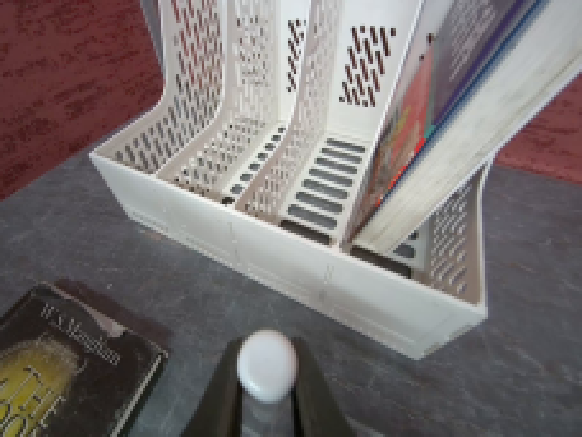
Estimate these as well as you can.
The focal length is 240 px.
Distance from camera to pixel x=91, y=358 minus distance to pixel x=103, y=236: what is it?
-0.090m
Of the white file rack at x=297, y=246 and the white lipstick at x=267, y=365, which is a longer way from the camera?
The white file rack
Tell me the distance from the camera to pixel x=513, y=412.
0.192m
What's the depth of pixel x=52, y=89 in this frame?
0.345m
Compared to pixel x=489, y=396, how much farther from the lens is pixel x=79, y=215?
0.082m
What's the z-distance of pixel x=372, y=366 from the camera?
0.202m
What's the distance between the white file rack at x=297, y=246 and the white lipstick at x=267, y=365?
0.099m
